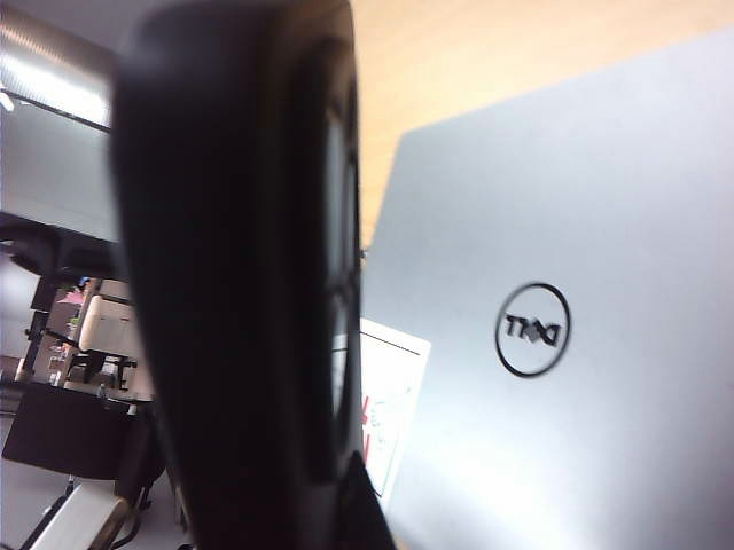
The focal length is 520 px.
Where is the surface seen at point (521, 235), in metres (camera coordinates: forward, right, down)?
(0.234, 0.066, -0.017)

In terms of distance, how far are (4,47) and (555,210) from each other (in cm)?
469.2

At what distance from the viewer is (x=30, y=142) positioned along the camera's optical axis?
14.846 feet

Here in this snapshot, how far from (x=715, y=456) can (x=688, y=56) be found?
0.441ft

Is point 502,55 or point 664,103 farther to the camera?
point 502,55

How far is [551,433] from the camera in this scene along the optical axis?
0.194 meters

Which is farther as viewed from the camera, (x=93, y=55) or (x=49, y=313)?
(x=49, y=313)

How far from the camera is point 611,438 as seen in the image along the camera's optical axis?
6.83 inches

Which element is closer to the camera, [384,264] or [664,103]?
[664,103]

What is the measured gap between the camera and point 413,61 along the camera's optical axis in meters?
0.428

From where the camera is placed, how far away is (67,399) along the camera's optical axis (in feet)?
8.447

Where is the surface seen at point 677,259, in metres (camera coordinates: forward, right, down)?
(0.170, 0.098, -0.004)

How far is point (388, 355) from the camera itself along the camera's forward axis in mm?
302

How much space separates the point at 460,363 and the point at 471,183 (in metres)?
0.096

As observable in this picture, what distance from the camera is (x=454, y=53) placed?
37.3cm

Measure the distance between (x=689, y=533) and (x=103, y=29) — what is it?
4.498 metres

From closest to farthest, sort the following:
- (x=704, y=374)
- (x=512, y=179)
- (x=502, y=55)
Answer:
(x=704, y=374) < (x=512, y=179) < (x=502, y=55)

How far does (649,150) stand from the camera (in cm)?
18.9

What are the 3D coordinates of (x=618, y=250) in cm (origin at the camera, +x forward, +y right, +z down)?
(19.0, 8.9, -0.8)

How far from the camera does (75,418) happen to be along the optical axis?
2586 mm

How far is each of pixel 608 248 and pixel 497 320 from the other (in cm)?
5.9

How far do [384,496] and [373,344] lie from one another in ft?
0.288

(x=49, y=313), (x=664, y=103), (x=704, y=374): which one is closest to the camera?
(x=704, y=374)
